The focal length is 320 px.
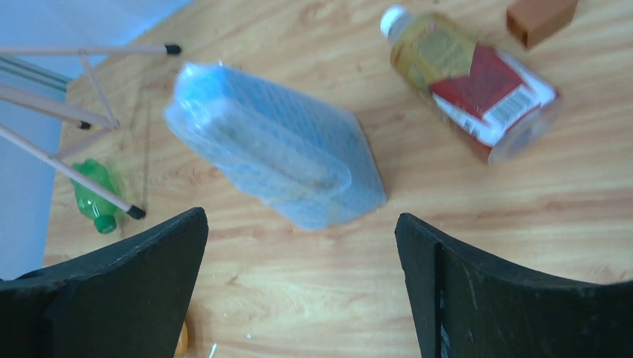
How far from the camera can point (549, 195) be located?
0.262 meters

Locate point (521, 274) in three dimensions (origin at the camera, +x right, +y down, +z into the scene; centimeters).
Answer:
(4.9, 2.3, 7.4)

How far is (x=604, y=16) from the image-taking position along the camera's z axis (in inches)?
10.44

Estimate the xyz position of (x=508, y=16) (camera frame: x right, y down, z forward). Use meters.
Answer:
(0.172, -0.141, 0.279)

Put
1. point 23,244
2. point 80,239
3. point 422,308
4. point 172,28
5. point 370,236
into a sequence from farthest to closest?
1. point 23,244
2. point 80,239
3. point 172,28
4. point 370,236
5. point 422,308

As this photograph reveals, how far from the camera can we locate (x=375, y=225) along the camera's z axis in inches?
13.17

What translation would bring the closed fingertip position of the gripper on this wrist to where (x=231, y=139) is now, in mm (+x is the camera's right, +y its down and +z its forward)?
(-46, -42, 57)

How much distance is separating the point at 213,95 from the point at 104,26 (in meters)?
0.666

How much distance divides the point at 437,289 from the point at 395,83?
294 millimetres

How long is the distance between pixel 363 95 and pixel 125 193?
18.95 inches

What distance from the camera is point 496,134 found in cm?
23.0

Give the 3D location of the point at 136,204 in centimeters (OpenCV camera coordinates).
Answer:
(-31.6, 4.9, 56.9)

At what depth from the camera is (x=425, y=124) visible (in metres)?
0.327

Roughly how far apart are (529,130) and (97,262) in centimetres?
28.1

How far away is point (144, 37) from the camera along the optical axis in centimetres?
66.4

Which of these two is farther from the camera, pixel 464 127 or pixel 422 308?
pixel 464 127

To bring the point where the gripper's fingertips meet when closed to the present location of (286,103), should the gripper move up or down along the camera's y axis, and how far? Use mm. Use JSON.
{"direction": "up", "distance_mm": 72}

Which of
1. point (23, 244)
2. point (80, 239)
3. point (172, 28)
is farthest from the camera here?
point (23, 244)

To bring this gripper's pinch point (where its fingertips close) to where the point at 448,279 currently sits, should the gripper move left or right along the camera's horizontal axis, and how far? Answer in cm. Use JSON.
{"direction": "right", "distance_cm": 4.4}

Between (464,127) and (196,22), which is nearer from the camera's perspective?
(464,127)

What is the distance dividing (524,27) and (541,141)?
0.318 feet

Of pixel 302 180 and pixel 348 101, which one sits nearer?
pixel 302 180

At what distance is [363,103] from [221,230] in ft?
0.845

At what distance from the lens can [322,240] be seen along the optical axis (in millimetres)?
364

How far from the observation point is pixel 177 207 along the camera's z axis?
0.509 metres

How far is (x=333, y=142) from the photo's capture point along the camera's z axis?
277 mm

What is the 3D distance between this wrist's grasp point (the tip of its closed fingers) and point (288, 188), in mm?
111
